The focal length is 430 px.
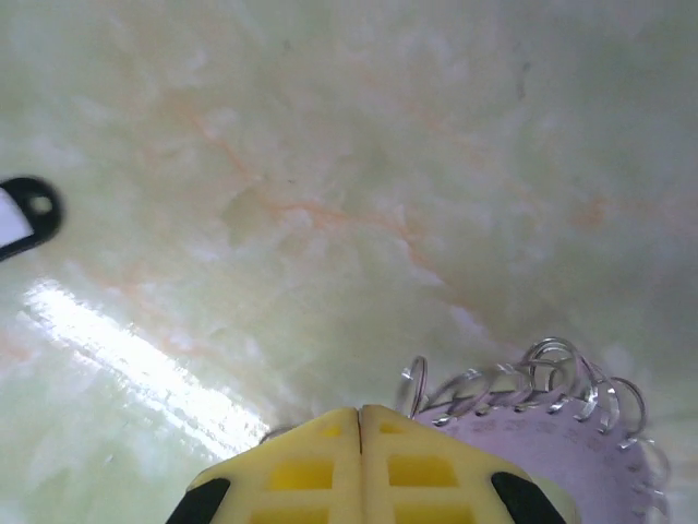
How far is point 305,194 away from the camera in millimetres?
141

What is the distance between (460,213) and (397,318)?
4.2cm

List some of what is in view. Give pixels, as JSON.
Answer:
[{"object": "keyring", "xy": [20, 218]}]

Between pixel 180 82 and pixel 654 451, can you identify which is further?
pixel 654 451

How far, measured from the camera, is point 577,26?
14.2 cm

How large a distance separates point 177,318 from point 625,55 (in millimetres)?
177

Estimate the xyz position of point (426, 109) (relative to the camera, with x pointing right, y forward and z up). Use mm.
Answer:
(25, 141, 51)

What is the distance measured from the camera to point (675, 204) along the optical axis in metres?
0.151

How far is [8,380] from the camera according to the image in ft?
0.456

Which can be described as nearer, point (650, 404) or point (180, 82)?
point (180, 82)

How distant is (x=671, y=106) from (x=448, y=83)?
80mm

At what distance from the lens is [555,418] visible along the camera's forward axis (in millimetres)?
150

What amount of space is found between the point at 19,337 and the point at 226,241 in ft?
0.246

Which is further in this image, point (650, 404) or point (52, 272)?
point (650, 404)

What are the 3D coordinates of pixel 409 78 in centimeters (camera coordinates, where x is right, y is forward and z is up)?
(1.9, 14.0, 6.1)

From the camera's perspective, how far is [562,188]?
147 millimetres

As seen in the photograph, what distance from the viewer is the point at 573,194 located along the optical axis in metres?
0.148

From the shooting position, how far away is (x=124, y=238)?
0.452 ft
